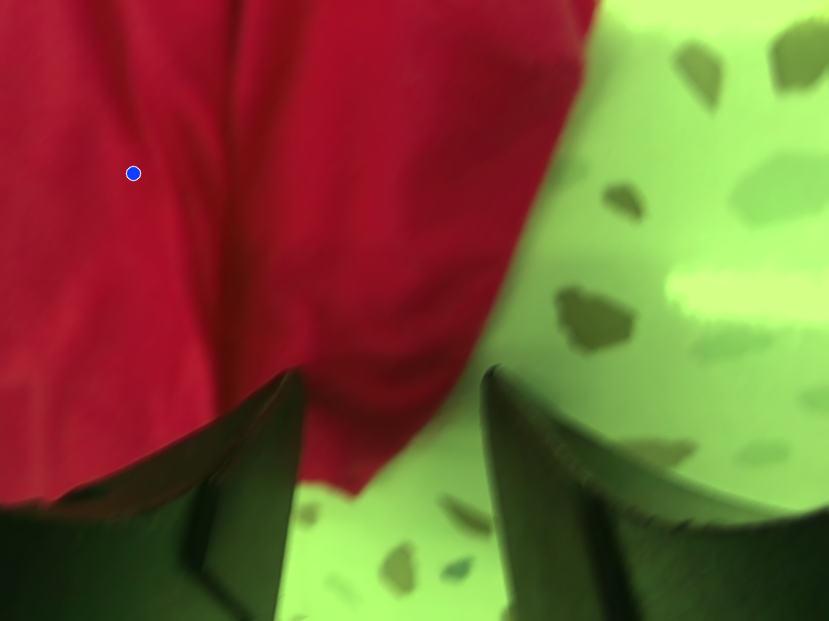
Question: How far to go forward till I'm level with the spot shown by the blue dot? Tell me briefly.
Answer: Close to 0.05 m.

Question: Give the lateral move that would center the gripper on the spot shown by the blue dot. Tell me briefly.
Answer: Maybe 0.07 m to the left.

